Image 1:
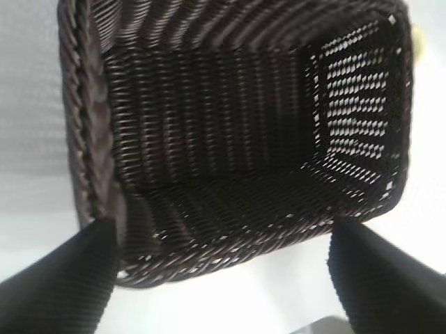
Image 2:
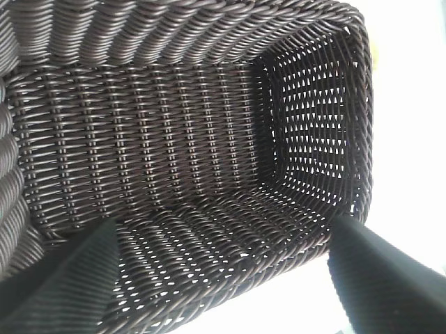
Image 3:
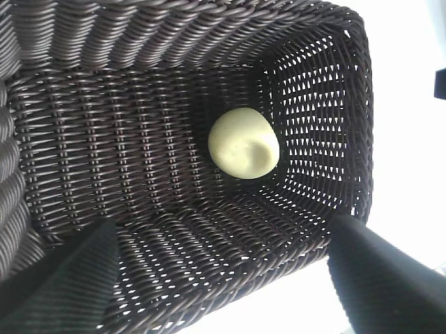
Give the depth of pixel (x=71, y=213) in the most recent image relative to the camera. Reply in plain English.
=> From the look of it, pixel (x=71, y=213) in the most recent image is 26.2 cm from the camera.
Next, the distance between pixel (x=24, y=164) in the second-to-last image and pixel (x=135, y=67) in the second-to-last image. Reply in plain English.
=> The distance of pixel (x=24, y=164) in the second-to-last image from pixel (x=135, y=67) in the second-to-last image is about 10.6 cm.
